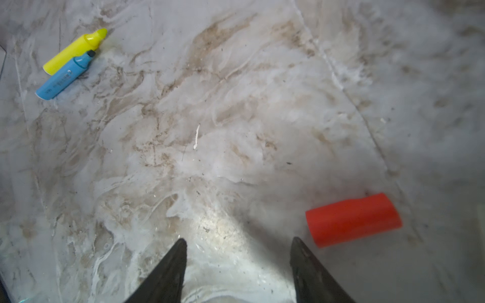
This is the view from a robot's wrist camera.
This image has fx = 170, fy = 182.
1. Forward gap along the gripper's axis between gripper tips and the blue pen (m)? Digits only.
0.152
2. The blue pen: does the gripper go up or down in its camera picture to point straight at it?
up
